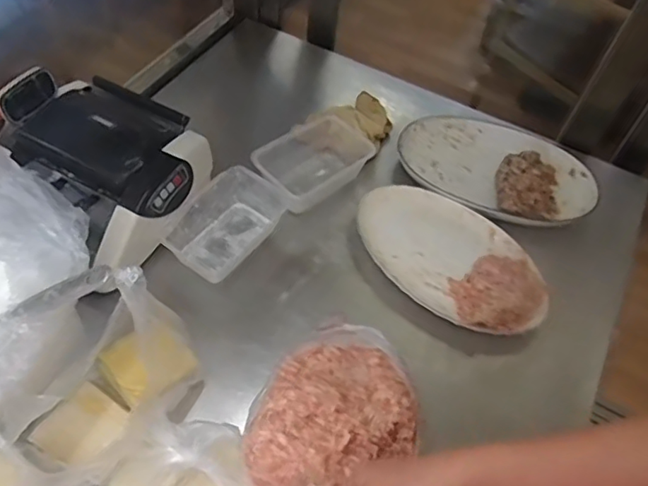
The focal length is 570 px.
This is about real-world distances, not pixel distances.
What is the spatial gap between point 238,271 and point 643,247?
1691 millimetres

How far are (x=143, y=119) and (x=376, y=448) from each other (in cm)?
50.2

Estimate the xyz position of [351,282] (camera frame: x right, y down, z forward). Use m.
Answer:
(0.038, 0.054, 0.773)

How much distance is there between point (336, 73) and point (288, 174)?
1.061ft

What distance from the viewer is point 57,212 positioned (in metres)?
0.565

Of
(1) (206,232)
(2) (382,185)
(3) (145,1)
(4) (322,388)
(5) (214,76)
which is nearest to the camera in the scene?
(4) (322,388)

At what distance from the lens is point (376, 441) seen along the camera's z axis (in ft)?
1.842

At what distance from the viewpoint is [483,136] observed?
94.6 cm

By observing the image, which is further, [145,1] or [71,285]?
[145,1]

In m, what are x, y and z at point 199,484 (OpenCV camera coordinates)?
(-0.130, 0.253, 0.590)

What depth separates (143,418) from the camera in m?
0.545

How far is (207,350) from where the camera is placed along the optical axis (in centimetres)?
69.5

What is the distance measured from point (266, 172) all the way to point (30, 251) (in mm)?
341

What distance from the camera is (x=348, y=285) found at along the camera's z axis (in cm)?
77.2

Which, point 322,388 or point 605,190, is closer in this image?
point 322,388

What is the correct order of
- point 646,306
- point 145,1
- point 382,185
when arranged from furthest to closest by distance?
point 145,1 > point 646,306 > point 382,185

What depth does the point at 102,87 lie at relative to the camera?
0.790 m

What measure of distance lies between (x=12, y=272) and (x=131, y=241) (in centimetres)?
16.1

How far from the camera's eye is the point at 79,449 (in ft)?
1.929

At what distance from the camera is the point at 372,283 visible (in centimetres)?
76.8

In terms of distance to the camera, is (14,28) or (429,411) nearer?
(429,411)

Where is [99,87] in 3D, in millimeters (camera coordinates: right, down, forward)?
(-314, -217, 789)

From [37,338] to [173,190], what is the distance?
0.264 meters
